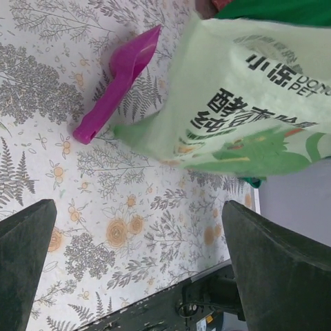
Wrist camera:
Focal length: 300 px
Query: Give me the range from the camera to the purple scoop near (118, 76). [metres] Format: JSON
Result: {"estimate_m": 0.410}
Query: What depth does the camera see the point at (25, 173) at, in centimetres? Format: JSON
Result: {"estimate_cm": 32.1}
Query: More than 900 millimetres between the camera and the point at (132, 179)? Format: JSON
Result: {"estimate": false}
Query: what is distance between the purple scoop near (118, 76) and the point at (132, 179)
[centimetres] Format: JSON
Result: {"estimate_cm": 15.4}
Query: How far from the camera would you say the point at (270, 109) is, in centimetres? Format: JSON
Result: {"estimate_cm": 22.3}
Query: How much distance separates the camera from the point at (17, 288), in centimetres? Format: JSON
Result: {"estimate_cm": 10.2}
